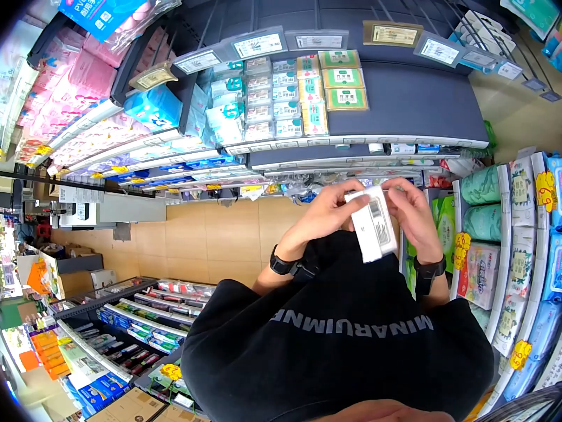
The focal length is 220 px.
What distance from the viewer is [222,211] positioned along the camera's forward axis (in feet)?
5.699

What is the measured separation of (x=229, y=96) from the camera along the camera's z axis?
56.1 centimetres

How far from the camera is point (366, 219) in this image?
341 millimetres

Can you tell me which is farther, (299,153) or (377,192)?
(299,153)

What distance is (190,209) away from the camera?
71.71 inches

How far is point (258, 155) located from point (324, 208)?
56.3cm

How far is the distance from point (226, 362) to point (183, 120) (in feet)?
1.628

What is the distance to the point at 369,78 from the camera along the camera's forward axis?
51.2cm

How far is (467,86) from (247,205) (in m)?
1.646

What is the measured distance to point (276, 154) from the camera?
0.809 metres

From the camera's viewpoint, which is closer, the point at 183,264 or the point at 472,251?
the point at 472,251

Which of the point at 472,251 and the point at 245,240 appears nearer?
the point at 472,251

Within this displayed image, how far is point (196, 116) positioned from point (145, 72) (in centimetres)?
27.9

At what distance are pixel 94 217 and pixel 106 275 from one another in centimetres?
130.3

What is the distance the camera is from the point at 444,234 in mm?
903

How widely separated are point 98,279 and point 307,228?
8.545 ft

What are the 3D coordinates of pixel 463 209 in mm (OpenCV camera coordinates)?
(792, -7, 698)

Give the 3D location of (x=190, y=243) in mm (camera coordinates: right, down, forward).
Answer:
(-797, 283, 1789)

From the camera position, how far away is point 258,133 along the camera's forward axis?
0.579 metres

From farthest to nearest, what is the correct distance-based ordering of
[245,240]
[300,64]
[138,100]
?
1. [245,240]
2. [300,64]
3. [138,100]

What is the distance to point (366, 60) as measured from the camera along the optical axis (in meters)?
0.509

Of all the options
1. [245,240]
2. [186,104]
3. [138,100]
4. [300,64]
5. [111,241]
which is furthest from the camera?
[111,241]

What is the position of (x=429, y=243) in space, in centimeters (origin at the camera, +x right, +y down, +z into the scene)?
(26.2, 5.9, 31.6)
